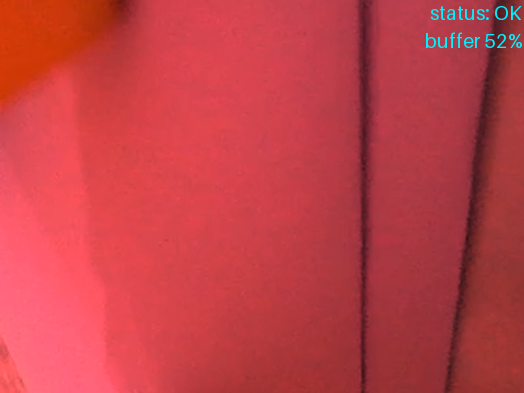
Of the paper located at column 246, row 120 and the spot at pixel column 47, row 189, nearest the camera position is the paper located at column 246, row 120.
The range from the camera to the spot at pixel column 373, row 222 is 6.7 cm.
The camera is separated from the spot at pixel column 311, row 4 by 6.5 cm.
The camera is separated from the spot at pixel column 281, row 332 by 7.7 cm.
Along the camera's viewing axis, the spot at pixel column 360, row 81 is 6.4 cm out.
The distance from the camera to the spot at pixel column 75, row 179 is 9.6 cm.
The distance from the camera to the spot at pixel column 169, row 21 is 7.7 cm.
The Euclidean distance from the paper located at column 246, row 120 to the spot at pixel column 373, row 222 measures 1.6 cm.
